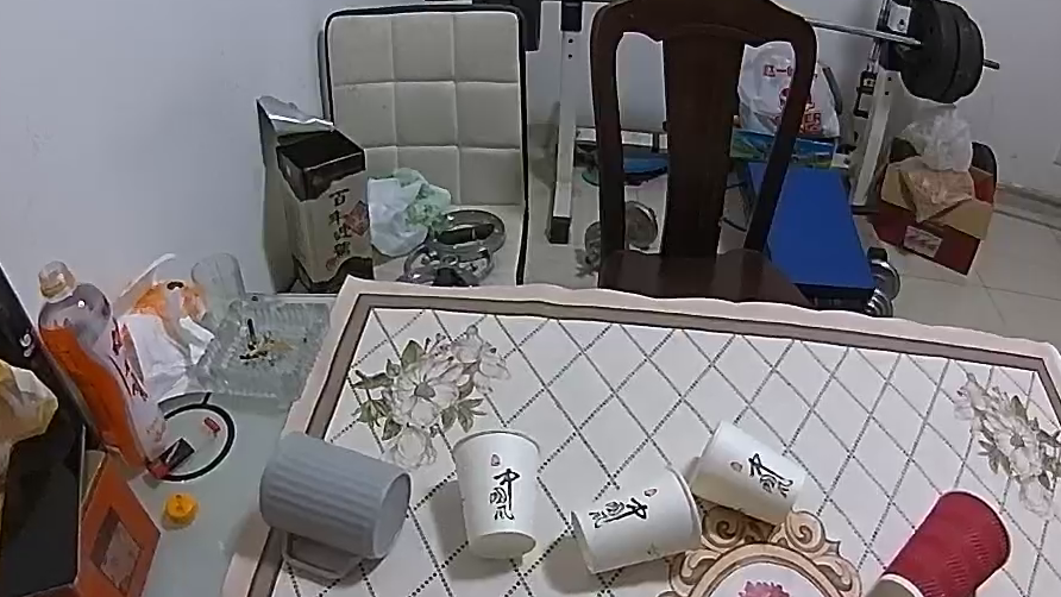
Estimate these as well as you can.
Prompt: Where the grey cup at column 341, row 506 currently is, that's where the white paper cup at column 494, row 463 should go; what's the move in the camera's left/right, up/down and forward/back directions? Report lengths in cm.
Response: left: 11.7 cm; down: 3.1 cm; back: 2.7 cm

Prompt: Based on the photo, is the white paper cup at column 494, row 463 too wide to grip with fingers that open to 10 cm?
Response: no

